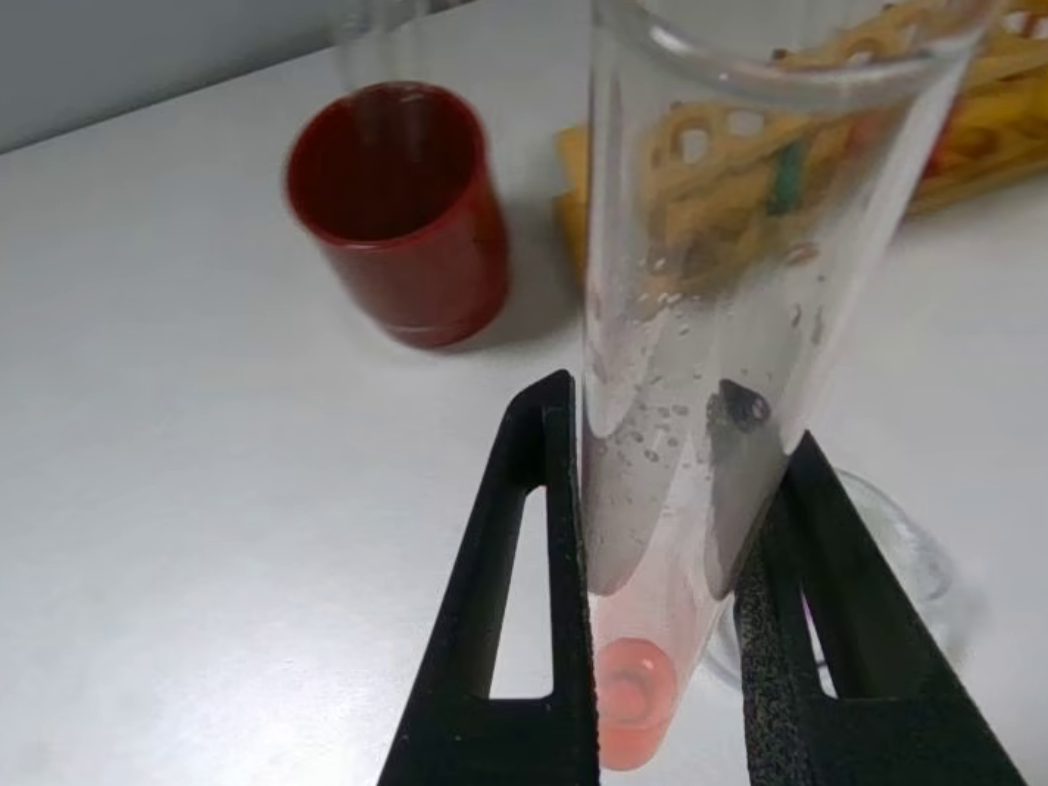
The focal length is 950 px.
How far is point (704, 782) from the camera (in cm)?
35.1
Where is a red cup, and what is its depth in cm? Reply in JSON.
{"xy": [389, 171], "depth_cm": 40.8}
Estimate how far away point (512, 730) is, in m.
0.079
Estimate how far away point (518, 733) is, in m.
0.079
